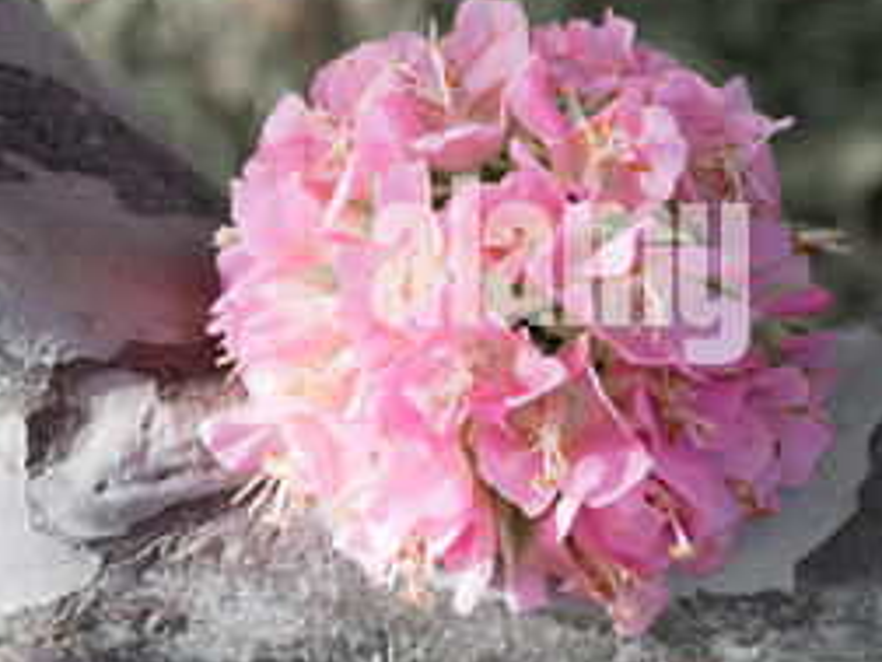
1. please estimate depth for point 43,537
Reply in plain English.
Around 564 mm.
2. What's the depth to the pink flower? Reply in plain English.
It's 532 mm away.
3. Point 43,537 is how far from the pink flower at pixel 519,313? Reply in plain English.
I get 104 mm.
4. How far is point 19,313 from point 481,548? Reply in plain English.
roughly 100 mm
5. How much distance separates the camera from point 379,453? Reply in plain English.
Estimated at 539 mm.
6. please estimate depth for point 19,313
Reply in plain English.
It's 568 mm away.
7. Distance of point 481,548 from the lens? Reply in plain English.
Looks like 547 mm.
